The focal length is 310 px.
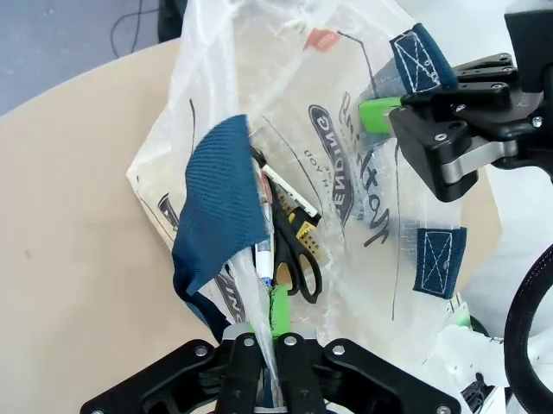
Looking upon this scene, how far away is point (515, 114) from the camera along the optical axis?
88 mm

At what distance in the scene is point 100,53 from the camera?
1.139 metres

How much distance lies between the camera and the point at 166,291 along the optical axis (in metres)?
0.357

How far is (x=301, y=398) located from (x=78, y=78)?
44.2cm

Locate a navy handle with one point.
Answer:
(219, 202)

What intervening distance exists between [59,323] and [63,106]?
277 millimetres

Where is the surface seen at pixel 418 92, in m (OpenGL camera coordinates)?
(0.072, 0.060, -0.139)

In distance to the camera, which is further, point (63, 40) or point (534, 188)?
point (63, 40)

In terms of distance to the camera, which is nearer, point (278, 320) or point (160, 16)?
point (278, 320)

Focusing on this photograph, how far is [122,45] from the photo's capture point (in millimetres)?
1175

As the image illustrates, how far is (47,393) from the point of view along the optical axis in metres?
0.282

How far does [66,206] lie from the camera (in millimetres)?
323

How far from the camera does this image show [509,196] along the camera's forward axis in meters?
1.052

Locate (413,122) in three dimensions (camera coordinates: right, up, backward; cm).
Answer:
(5.9, 3.9, -12.3)

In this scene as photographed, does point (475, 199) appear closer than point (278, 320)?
No

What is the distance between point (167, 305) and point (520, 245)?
55.16 inches

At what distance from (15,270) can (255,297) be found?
0.366 m

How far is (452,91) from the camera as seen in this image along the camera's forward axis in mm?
117
